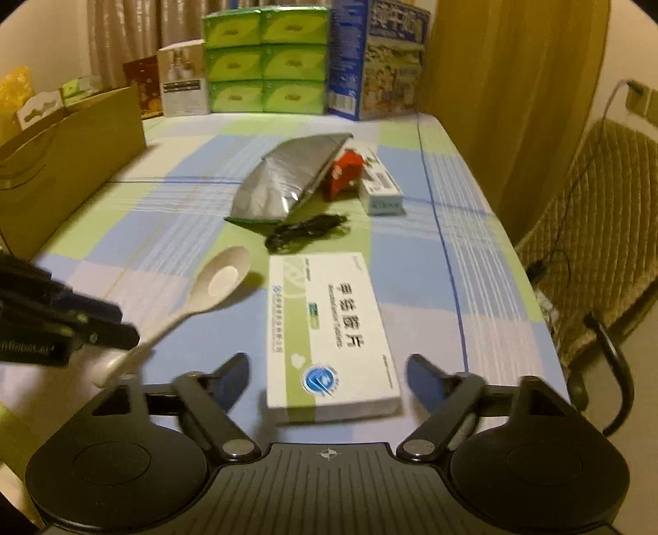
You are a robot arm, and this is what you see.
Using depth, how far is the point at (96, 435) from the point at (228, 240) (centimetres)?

Approx. 25.2 centimetres.

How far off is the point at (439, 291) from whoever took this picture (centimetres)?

Approx. 25.2 centimetres.

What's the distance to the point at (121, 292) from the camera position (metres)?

Approx. 0.229 metres.

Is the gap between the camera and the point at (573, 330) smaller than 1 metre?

Yes.

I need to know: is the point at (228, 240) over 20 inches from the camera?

No.

